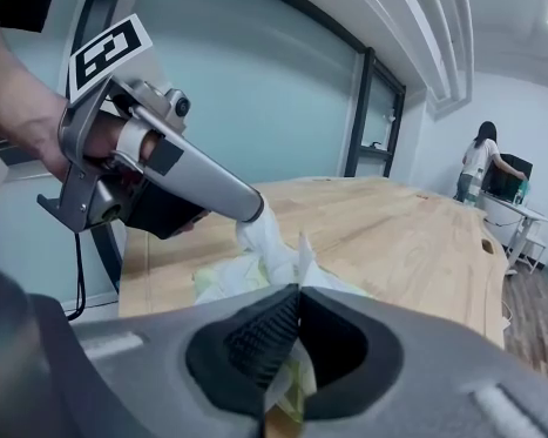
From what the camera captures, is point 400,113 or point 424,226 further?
point 400,113

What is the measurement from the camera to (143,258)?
0.767ft

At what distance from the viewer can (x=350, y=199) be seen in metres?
0.56

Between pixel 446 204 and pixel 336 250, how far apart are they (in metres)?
0.80

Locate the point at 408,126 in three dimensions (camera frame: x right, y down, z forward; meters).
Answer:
(1.554, -1.061, 1.534)

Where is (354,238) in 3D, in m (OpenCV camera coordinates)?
(0.158, 0.042, 0.326)

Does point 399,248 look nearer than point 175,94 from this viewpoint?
No

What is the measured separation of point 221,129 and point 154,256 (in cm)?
77.1

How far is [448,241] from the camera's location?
1.051 ft

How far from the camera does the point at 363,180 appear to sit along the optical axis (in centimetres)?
92.1

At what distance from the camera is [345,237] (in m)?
0.33

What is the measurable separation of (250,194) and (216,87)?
887 mm

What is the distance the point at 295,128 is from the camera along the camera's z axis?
1041 millimetres

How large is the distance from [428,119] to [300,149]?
215.7 cm

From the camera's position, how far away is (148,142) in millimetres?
95

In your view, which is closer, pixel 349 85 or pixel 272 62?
pixel 272 62

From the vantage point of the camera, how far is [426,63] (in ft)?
3.36
